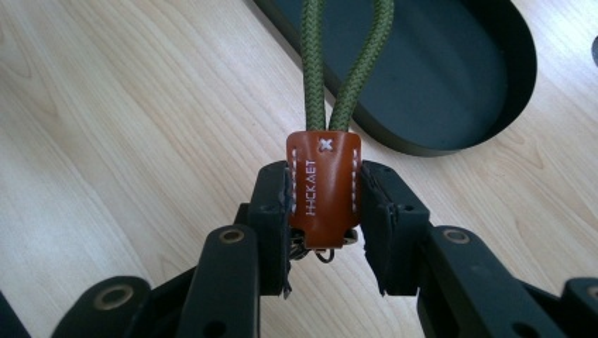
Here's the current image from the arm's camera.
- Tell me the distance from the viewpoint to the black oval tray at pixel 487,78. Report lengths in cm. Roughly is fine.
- That's 26 cm.
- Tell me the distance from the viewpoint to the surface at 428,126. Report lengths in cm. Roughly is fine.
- That's 25 cm.
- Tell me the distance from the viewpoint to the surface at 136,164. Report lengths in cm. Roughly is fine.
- That's 24 cm.
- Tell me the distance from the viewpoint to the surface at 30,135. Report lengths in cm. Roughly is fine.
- That's 24 cm.
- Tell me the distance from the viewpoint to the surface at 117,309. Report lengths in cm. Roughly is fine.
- That's 5 cm.
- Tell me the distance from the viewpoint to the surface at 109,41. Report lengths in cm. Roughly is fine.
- That's 25 cm.
